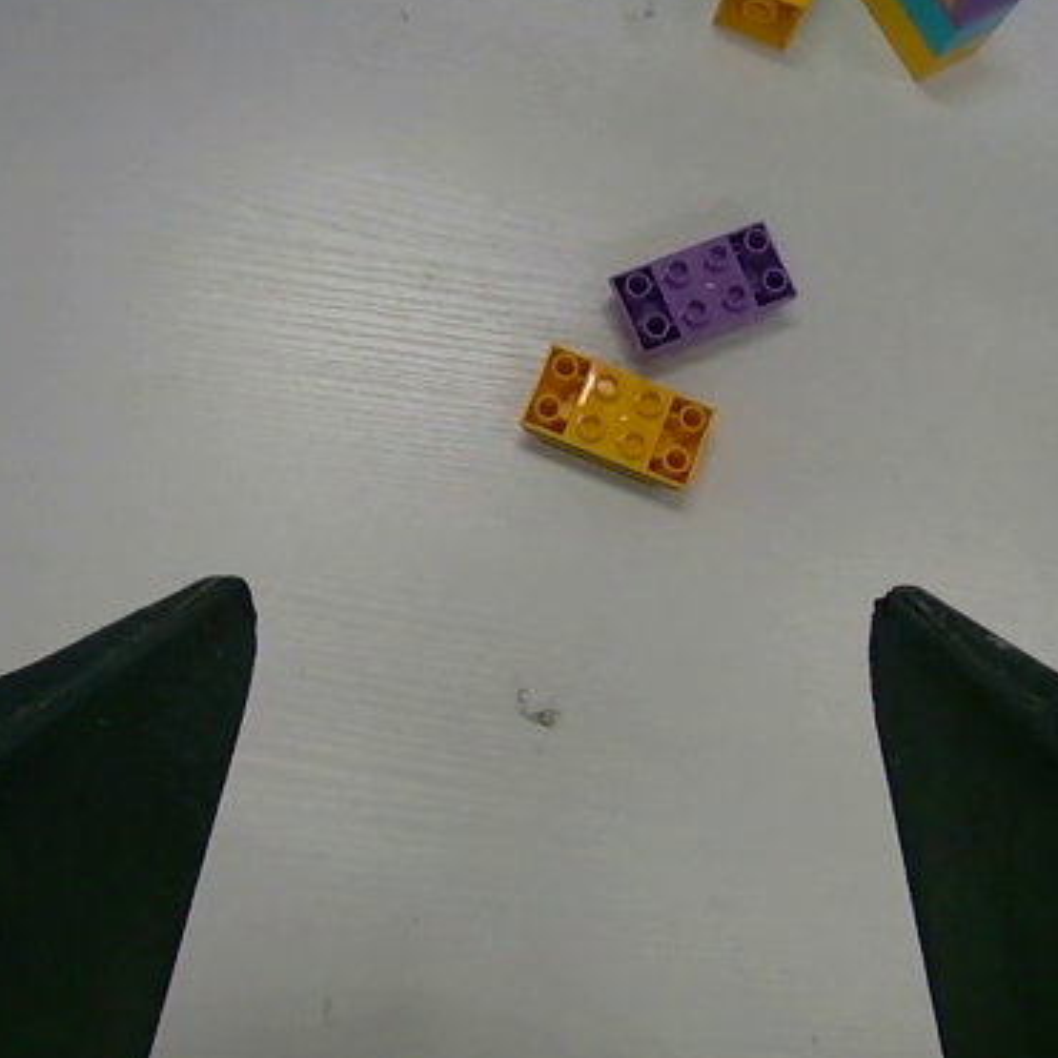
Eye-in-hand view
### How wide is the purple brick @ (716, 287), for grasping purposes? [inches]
1.3 in

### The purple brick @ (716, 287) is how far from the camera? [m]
0.401 m

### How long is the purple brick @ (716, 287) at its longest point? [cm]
6.2 cm

